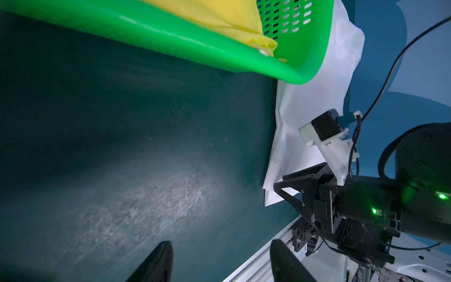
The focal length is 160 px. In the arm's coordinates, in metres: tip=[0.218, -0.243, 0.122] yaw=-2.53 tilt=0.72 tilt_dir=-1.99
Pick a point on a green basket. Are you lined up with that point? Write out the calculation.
Green basket: pixel (194, 46)
Where the gripper would land, going straight down: (166, 181)
Error right in the image ≈ -0.009 m, after correcting for the viewing angle (in raw pixels, the point is right of the landing spot)
Error up in the image ≈ 0.102 m
Image right, in the arm's axes = (cos(yaw), sin(yaw)) = (cos(-2.53), sin(-2.53)) = (-0.819, -0.574)
Image up, in the arm's axes = (-sin(yaw), cos(yaw)) = (0.574, -0.819)
Move = error right × image right + error up × image up = -0.009 × (-0.819, -0.574) + 0.102 × (0.574, -0.819) = (0.066, -0.078) m
Target = tip + move = (0.218, -0.243) + (0.066, -0.078) = (0.284, -0.321) m
Length of the move = √(0.066² + (-0.078)²) = 0.102 m
Lined up (within 0.02 m)? 0.102 ≥ 0.02, so no
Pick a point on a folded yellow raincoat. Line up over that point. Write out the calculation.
Folded yellow raincoat: pixel (208, 12)
Where the gripper would land, going straight down: (166, 181)
Error right in the image ≈ 0.033 m
Error up in the image ≈ 0.158 m
Image right, in the arm's axes = (cos(yaw), sin(yaw)) = (cos(-2.53), sin(-2.53)) = (-0.819, -0.574)
Image up, in the arm's axes = (-sin(yaw), cos(yaw)) = (0.574, -0.819)
Move = error right × image right + error up × image up = 0.033 × (-0.819, -0.574) + 0.158 × (0.574, -0.819) = (0.064, -0.148) m
Target = tip + move = (0.218, -0.243) + (0.064, -0.148) = (0.282, -0.391) m
Length of the move = √(0.064² + (-0.148)²) = 0.161 m
Lined up before moving (within 0.02 m)? 0.161 ≥ 0.02, so no
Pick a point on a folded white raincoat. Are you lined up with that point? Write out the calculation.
Folded white raincoat: pixel (310, 97)
Where the gripper would land, going straight down: (166, 181)
Error right in the image ≈ 0.257 m
Error up in the image ≈ 0.105 m
Image right, in the arm's axes = (cos(yaw), sin(yaw)) = (cos(-2.53), sin(-2.53)) = (-0.819, -0.574)
Image up, in the arm's axes = (-sin(yaw), cos(yaw)) = (0.574, -0.819)
Move = error right × image right + error up × image up = 0.257 × (-0.819, -0.574) + 0.105 × (0.574, -0.819) = (-0.150, -0.234) m
Target = tip + move = (0.218, -0.243) + (-0.150, -0.234) = (0.068, -0.477) m
Length of the move = √((-0.150)² + (-0.234)²) = 0.278 m
Lined up (within 0.02 m)? 0.278 ≥ 0.02, so no
